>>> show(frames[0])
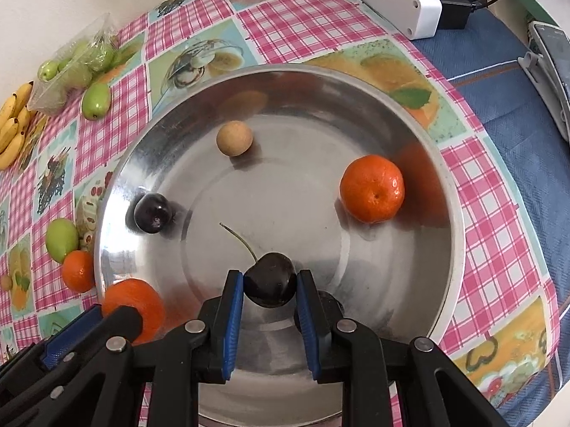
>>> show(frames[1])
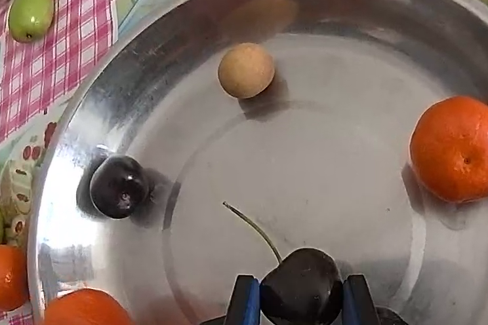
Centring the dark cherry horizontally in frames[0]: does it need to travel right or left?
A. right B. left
A
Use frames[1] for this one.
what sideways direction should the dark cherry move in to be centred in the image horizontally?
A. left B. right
B
